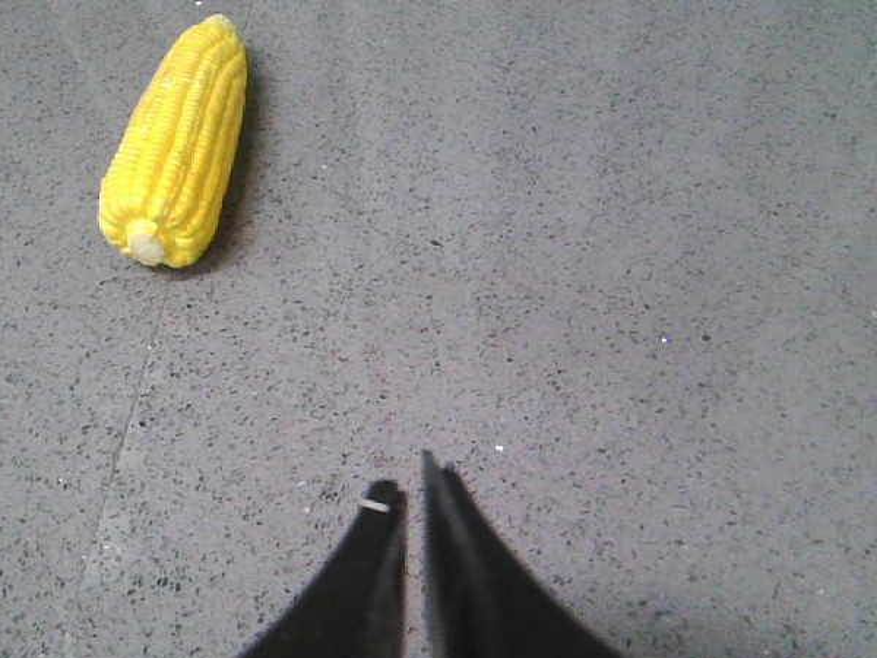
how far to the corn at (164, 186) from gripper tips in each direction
Left by 4.2 in / up by 0.9 in / forward by 8.3 in.

